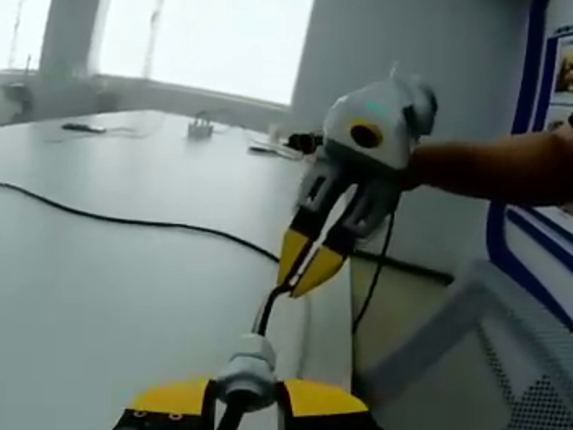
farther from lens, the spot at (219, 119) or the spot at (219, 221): The spot at (219, 119)
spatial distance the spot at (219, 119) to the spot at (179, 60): 57.7 centimetres
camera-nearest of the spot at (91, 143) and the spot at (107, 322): The spot at (107, 322)
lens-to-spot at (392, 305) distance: 209.7 centimetres
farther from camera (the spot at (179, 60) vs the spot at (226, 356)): The spot at (179, 60)
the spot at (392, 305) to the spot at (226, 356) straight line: 199.9 centimetres
